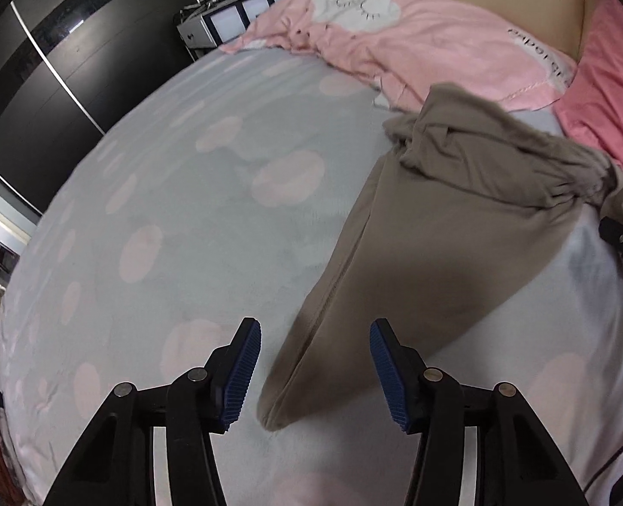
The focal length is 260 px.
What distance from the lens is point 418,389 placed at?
6.7cm

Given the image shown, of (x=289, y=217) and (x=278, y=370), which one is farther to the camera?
(x=289, y=217)

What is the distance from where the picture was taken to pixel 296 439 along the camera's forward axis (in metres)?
0.13

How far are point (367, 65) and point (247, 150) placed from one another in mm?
190

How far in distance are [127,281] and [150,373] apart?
0.321 feet

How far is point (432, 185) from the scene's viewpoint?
17.8 centimetres

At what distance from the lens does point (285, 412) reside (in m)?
0.14

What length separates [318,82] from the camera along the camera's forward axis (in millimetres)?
283

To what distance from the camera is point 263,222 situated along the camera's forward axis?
19.9 centimetres

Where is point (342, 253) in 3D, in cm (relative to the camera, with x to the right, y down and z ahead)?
(2.0, 0.0, 17.1)

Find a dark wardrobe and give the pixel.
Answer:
[57,76]

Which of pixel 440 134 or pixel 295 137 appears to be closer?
pixel 440 134

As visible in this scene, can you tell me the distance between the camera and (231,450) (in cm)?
12.9

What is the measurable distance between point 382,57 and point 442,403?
1.115 feet

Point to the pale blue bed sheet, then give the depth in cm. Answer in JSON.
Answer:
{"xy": [177, 239], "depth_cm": 21.5}

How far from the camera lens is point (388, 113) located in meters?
0.23

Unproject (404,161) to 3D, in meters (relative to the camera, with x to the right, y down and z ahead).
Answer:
(0.073, -0.072, 0.189)

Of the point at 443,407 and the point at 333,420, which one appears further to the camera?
the point at 333,420

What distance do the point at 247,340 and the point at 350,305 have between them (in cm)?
7.5
